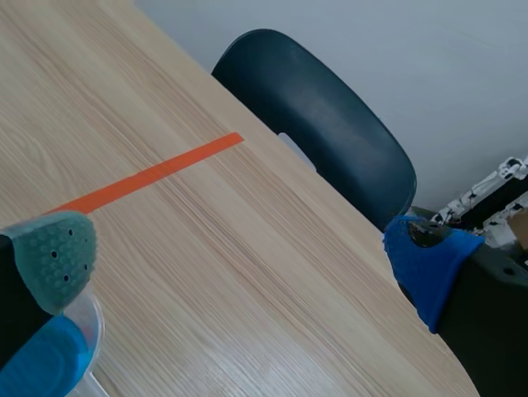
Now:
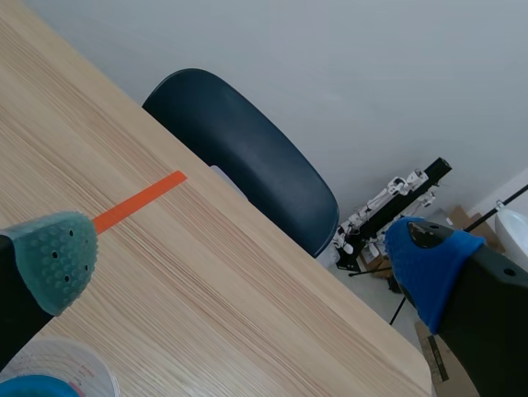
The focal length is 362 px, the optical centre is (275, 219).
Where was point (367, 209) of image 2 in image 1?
[471, 195]
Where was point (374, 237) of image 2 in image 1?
[480, 227]
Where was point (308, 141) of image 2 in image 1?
[402, 116]
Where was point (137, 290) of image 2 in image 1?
[172, 245]
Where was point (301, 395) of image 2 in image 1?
[342, 380]
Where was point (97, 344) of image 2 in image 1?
[122, 292]
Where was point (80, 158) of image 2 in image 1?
[136, 116]
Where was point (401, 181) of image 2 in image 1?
[517, 163]
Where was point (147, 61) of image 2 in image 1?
[232, 37]
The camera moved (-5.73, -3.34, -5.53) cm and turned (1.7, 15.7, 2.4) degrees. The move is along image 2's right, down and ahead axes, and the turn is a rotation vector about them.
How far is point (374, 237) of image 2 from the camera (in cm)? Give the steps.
Match in image 1: (480, 227)
Lens distortion: small
Corrected for the turn = (480, 227) rotated by (-1.7, -15.7, -2.4) degrees = (365, 231)
Shift in x = 365 − 374 = -9 px, too small to triangulate
Estimated depth ≈ 189.1 cm
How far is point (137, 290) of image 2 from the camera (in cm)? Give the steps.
Match in image 1: (172, 245)
Lens distortion: small
Corrected for the turn = (172, 245) rotated by (-1.7, -15.7, -2.4) degrees = (54, 267)
Shift in x = 54 − 137 = -83 px
Pixels from centre = 54 − 275 = -221 px
Depth = (focal length × move right − pixels from centre × move ahead) / shift = (362 × (-5.73) − (-221) × (-5.53)) / (-83) = (-2074.26 − 1222.13) / (-83) = -3296.39 / (-83) = 39.7 cm
